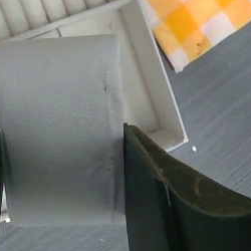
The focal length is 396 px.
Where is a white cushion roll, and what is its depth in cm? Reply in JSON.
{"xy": [55, 108], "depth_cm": 13.1}
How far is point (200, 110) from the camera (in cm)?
35.0
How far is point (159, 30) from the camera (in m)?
0.33
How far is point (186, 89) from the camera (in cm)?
34.7
